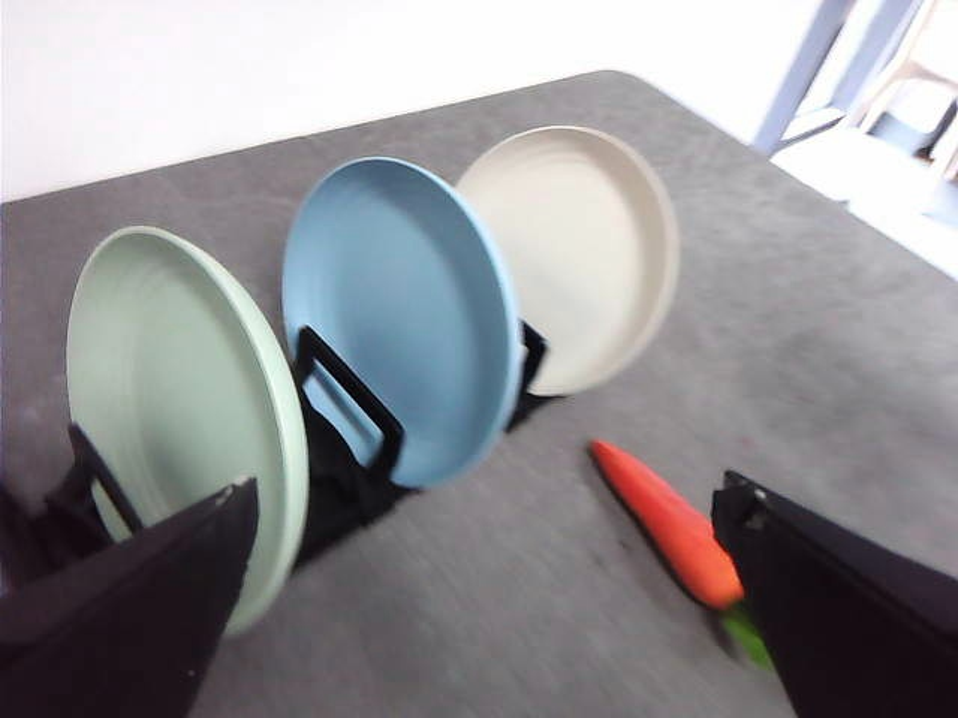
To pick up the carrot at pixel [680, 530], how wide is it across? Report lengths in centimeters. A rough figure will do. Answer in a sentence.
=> A grasp on the carrot at pixel [680, 530] requires a jaw opening of about 3 centimeters.
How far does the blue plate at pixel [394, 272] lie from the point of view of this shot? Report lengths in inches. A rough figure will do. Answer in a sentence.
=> The blue plate at pixel [394, 272] appears at a camera distance of 17 inches.
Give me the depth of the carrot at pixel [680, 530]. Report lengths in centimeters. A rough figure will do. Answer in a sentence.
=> The range from the camera to the carrot at pixel [680, 530] is 45 centimeters.
